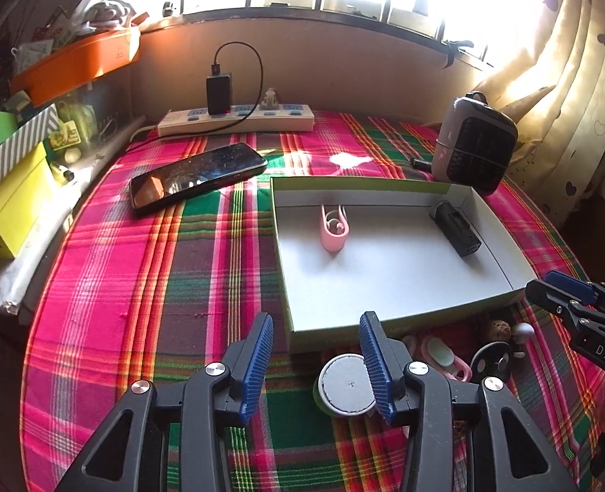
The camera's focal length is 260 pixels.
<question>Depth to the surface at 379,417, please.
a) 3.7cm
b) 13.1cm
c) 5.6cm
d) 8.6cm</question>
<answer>b</answer>
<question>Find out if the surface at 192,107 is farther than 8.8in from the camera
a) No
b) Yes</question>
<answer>b</answer>
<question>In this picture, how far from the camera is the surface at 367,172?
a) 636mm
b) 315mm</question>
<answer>b</answer>
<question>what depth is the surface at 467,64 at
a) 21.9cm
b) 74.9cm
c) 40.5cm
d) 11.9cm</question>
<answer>c</answer>
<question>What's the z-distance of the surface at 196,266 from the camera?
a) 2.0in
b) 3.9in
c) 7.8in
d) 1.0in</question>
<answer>c</answer>
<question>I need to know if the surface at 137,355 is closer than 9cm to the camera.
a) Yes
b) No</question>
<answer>b</answer>
